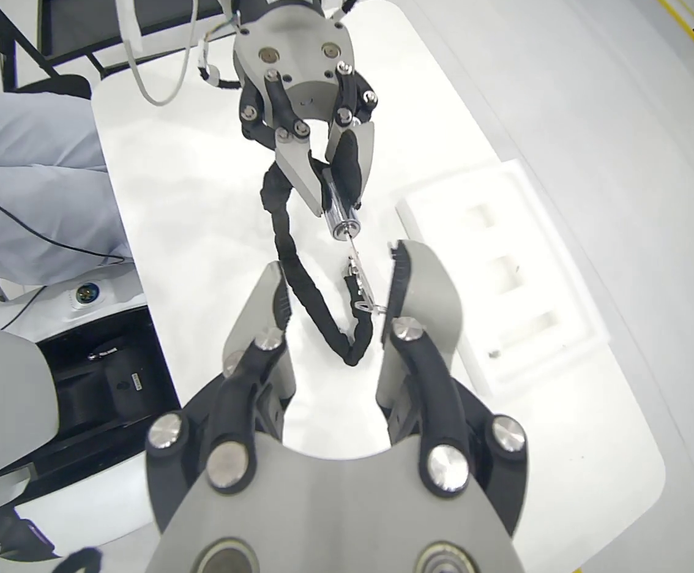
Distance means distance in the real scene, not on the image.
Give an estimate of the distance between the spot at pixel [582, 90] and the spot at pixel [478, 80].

55.7 cm or so.

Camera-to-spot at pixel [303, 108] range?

Somewhere near 18.6 cm.

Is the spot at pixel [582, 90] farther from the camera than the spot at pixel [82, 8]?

Yes.

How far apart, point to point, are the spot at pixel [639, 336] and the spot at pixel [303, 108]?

About 150.0 cm apart.

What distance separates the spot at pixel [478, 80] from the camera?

That's 122.6 cm.

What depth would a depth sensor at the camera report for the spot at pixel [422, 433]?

6.6 cm from the camera.

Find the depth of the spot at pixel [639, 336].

Roughly 107.1 cm from the viewpoint.

